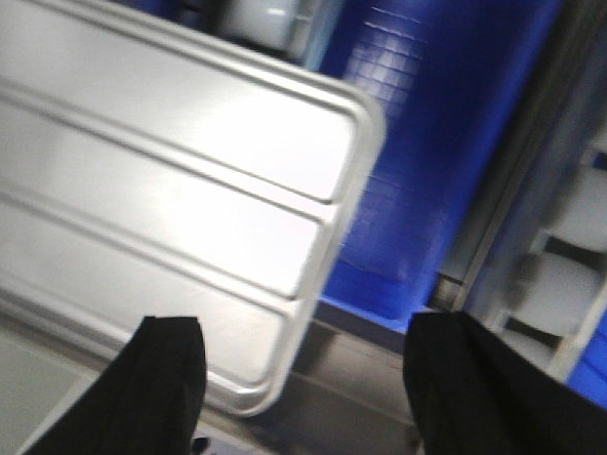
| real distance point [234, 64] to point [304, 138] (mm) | 40 |
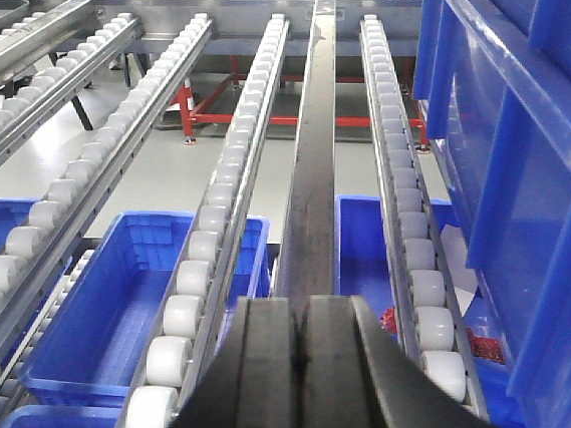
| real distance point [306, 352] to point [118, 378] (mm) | 902 |
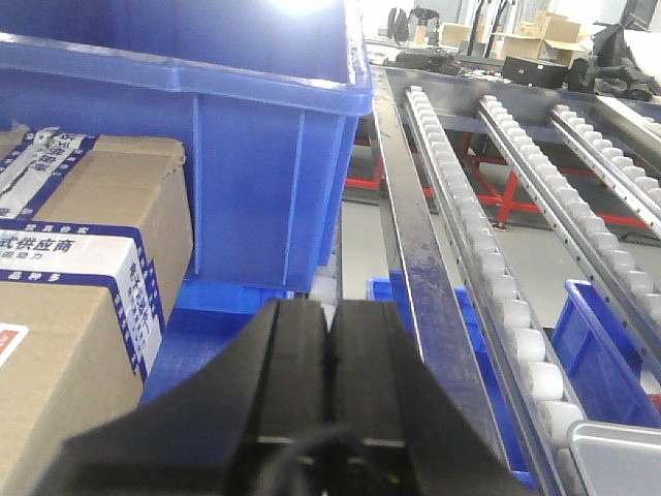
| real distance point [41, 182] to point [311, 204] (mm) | 163 |
